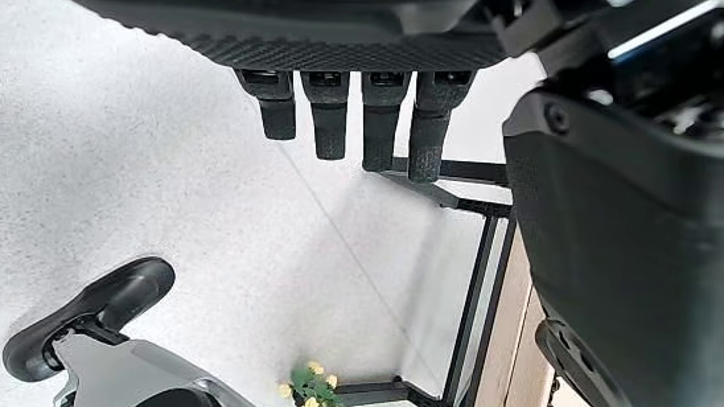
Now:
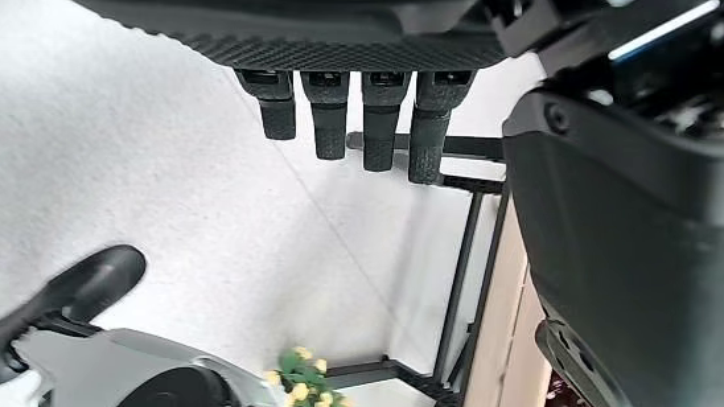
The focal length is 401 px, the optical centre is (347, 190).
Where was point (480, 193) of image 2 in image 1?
[493, 217]
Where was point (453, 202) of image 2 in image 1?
[467, 226]
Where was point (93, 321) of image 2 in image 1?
[124, 327]
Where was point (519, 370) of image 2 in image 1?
[521, 390]
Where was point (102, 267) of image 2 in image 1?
[134, 277]
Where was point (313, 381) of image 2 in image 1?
[324, 396]
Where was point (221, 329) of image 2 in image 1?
[238, 340]
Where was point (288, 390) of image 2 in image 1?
[299, 403]
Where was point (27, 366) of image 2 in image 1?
[62, 366]
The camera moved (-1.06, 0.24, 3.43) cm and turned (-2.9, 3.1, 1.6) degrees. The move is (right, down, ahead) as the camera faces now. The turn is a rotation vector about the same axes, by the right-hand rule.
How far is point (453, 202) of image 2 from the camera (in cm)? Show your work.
In image 1: (467, 226)
Lens distortion: small
With the camera's turn undone = (467, 226) rotated by (2.9, -3.1, -1.6) degrees = (444, 202)
Parallax in x = 444 - 453 = -9 px, too small to triangulate
Estimated depth ≈ 101.3 cm
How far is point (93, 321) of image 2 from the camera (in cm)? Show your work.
In image 1: (124, 327)
Lens distortion: small
With the camera's turn undone = (124, 327) rotated by (2.9, -3.1, -1.6) degrees = (102, 315)
Parallax in x = 102 - 93 = 9 px, too small to triangulate
Estimated depth ≈ 51.3 cm
